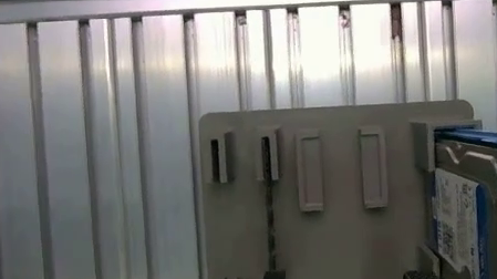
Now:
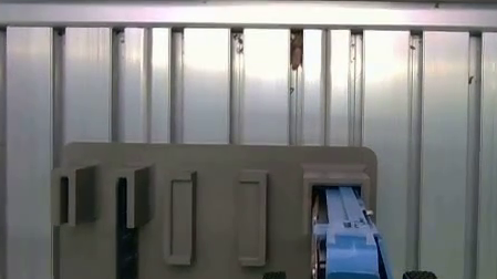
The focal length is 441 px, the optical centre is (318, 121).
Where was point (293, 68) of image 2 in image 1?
[393, 37]
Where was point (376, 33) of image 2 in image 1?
[464, 2]
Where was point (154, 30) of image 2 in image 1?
[271, 11]
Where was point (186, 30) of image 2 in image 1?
[300, 10]
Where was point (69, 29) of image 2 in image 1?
[197, 15]
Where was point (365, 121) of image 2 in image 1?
[459, 78]
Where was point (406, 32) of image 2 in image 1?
[489, 0]
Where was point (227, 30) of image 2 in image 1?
[336, 7]
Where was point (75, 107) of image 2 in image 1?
[207, 83]
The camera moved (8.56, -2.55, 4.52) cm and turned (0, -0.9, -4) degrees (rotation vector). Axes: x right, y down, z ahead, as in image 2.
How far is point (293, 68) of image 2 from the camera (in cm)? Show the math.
In image 1: (393, 37)
Lens distortion: small
Without the rotation = (393, 37) rotated by (0, 0.9, 4) degrees = (406, 42)
Disparity in x = 406 - 293 = 113 px
Pixels from centre = 406 - 318 = 88 px
Depth = (focal length × move right - pixels from centre × move ahead) / disparity = (441 × 8.56 - 88 × 4.52) / 113 = (3774.96 - 397.76) / 113 = 3377.2 / 113 = 29.9 cm
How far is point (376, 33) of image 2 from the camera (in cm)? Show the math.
In image 1: (464, 2)
Lens distortion: small
Without the rotation = (464, 2) rotated by (0, 0.9, 4) degrees = (480, 12)
Disparity in x = 480 - 376 = 104 px
Pixels from centre = 480 - 318 = 162 px
Depth = (focal length × move right - pixels from centre × move ahead) / disparity = (441 × 8.56 - 162 × 4.52) / 104 = (3774.96 - 732.24) / 104 = 3042.72 / 104 = 29.3 cm
